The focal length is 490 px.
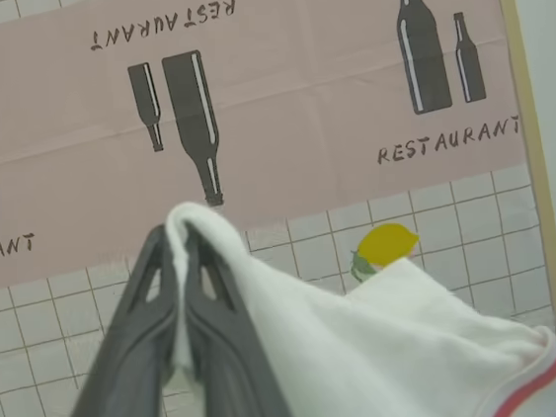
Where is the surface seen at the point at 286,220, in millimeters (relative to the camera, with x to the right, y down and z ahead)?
(8, 14, 589)

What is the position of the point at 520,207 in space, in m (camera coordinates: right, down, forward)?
(0.281, -0.002, 0.648)

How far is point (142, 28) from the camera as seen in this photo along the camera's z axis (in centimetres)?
53.0

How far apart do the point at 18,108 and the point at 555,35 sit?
31.65 inches

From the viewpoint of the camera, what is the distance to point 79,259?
53.7 centimetres

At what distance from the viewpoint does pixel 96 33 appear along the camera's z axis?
51.8 cm

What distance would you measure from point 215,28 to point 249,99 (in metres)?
0.09

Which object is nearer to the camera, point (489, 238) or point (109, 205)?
point (109, 205)

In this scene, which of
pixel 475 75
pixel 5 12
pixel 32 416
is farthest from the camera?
pixel 475 75

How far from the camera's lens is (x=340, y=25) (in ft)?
1.91

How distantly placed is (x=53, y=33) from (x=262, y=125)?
265 millimetres

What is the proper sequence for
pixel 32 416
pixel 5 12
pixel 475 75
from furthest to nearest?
pixel 475 75 > pixel 32 416 > pixel 5 12

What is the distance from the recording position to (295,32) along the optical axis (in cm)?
57.1

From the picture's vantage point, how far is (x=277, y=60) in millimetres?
569

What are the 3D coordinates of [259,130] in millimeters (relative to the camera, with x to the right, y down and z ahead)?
(-23, -92, 572)

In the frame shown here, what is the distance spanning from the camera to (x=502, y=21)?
0.62 m

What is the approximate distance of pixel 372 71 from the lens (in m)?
0.60

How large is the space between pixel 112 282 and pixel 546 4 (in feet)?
2.55

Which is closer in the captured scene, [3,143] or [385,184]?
[3,143]

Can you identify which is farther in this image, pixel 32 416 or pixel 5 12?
pixel 32 416

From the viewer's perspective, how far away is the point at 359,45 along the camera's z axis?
1.933 feet

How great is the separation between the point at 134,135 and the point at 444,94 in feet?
1.20

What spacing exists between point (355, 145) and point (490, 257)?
21.4 cm
